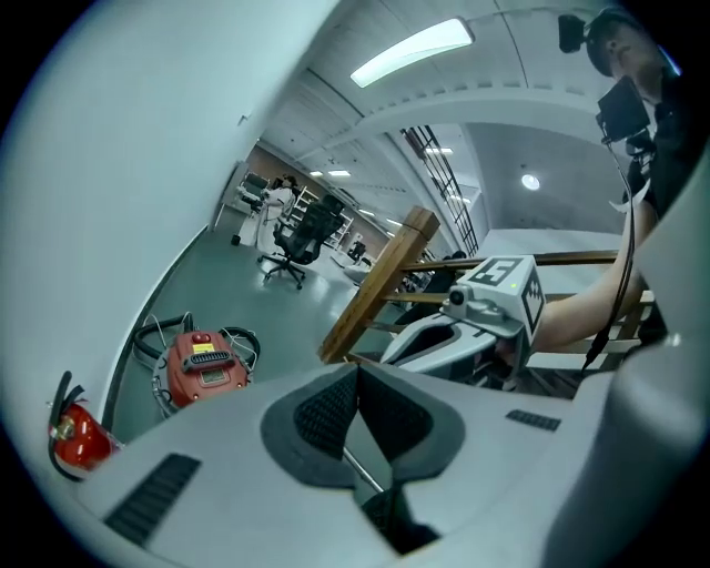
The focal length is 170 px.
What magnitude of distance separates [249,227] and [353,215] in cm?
355.9

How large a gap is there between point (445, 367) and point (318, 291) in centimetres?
232.2

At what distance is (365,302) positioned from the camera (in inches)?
42.21

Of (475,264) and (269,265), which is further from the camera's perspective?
(269,265)

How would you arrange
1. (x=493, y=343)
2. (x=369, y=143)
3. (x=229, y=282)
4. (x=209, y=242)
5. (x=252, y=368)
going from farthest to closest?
(x=369, y=143) → (x=209, y=242) → (x=229, y=282) → (x=252, y=368) → (x=493, y=343)

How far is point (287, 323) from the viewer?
137.7 cm

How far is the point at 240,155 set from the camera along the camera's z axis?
5.265 feet

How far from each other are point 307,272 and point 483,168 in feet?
17.080

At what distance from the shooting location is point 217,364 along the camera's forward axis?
35.0cm

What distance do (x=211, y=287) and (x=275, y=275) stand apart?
87.9cm

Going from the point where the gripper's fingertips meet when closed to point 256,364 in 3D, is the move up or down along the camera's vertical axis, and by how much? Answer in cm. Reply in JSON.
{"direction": "down", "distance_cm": 43.4}

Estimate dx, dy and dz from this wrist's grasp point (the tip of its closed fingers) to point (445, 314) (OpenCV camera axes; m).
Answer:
(0.102, -0.015, 0.079)

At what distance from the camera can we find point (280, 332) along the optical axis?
1225 mm

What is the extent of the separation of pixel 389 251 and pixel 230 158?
1865 millimetres

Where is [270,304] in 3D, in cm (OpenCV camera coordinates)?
(-78.0, 19.9, 144.2)

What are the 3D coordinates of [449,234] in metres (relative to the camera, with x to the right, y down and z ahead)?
(2.648, -1.354, 4.251)

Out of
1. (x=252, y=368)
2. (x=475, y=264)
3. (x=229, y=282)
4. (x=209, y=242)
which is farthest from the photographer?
(x=209, y=242)

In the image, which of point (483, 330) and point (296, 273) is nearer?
point (483, 330)

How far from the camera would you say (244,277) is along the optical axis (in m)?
1.531

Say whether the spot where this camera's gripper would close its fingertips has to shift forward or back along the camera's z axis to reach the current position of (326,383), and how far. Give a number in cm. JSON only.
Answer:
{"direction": "back", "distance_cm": 3.1}

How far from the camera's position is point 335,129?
2.492 meters

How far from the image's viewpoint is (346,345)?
1.163 metres

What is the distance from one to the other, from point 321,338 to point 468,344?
1.472 metres

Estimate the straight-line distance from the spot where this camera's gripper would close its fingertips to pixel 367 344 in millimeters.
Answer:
1986

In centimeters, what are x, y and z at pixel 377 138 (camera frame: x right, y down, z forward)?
(34.7, -223.1, 210.3)

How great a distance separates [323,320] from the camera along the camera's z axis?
1761 mm
